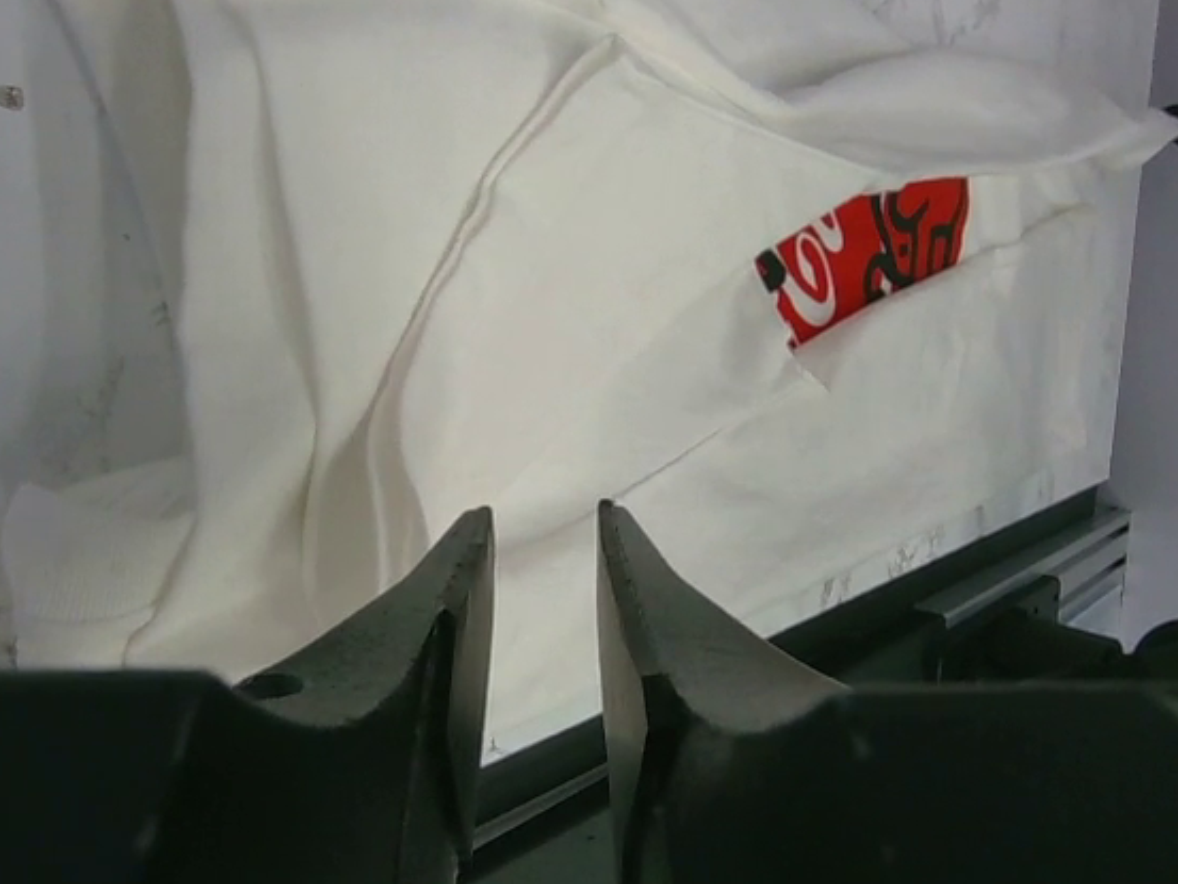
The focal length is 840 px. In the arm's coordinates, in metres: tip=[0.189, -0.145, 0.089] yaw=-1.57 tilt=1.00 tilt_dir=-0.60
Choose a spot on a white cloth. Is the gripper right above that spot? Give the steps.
White cloth: at (503, 145)
Spot straight below the gripper: (323, 472)
Gap right in the image ≈ 0.057 m
Gap up in the image ≈ 0.089 m
Image right, in the arm's axes = (cos(yaw), sin(yaw)) = (cos(-1.57), sin(-1.57)) = (0.001, -1.000)
Image up, in the arm's axes = (-sin(yaw), cos(yaw)) = (1.000, 0.001)
Move = gap right × image right + gap up × image up = 0.057 × (0.001, -1.000) + 0.089 × (1.000, 0.001) = (0.089, -0.057) m
Target = tip + move = (0.189, -0.145) + (0.089, -0.057) = (0.278, -0.202) m
Distance to move = √(0.089² + (-0.057)²) = 0.106 m
Lined up (within 0.02 m)? 0.106 ≥ 0.02, so no
